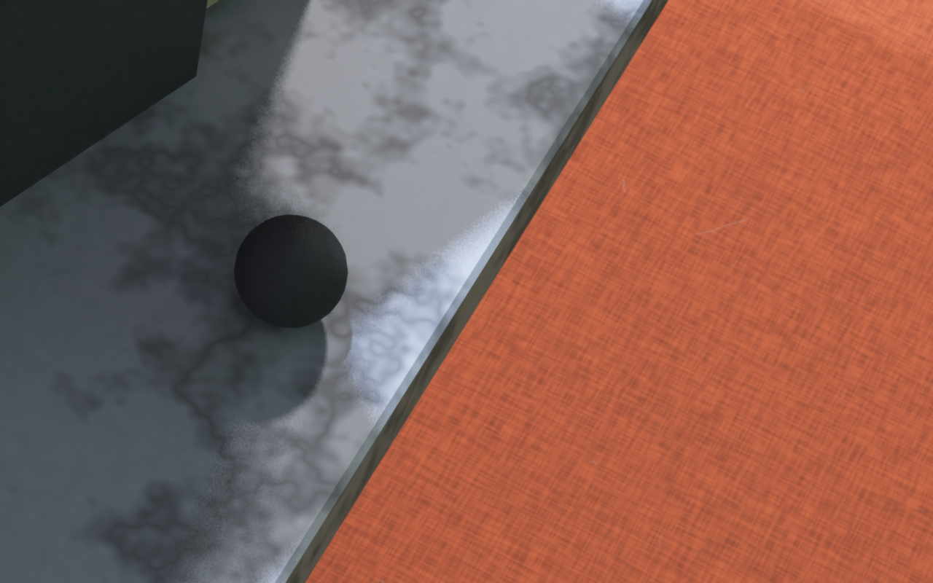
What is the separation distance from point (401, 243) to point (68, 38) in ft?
0.379

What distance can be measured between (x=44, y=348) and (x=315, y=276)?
7.7 cm

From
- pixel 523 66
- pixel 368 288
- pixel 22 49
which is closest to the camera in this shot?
pixel 22 49

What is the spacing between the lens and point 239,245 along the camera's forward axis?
82.7 cm

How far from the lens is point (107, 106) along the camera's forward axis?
0.831 metres

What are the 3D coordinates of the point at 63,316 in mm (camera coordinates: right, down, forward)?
(-111, 7, 801)

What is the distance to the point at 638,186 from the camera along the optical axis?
1725 mm

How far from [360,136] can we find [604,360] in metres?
0.794

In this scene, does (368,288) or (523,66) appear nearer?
(368,288)

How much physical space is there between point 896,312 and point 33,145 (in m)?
0.965

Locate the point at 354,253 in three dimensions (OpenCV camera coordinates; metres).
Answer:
(-0.032, -0.011, 0.832)

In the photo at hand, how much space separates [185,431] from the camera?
78.5cm

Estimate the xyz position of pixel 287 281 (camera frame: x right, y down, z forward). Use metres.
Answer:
(-0.048, -0.003, 0.789)

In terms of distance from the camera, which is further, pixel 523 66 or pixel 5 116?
pixel 523 66

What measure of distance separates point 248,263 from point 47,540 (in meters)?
0.095

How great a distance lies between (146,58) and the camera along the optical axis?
0.831 meters

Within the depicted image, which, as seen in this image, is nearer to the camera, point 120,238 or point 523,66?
point 120,238

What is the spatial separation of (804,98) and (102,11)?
104.6 centimetres

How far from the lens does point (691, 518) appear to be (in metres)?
1.586

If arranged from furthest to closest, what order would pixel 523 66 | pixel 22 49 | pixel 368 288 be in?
pixel 523 66
pixel 368 288
pixel 22 49

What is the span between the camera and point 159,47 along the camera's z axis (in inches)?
32.79

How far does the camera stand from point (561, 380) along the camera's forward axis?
1.628 metres

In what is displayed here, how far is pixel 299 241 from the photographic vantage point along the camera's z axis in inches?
31.15
